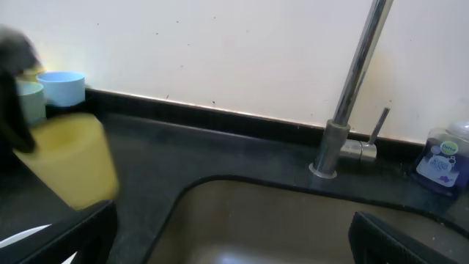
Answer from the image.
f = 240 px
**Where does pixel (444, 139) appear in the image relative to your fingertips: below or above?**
above

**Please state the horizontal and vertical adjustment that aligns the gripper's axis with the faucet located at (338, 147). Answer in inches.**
right: 6.5 inches, down: 4.9 inches

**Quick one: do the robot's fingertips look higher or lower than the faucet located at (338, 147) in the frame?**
lower

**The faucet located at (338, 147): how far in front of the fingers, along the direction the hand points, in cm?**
26.4 centimeters

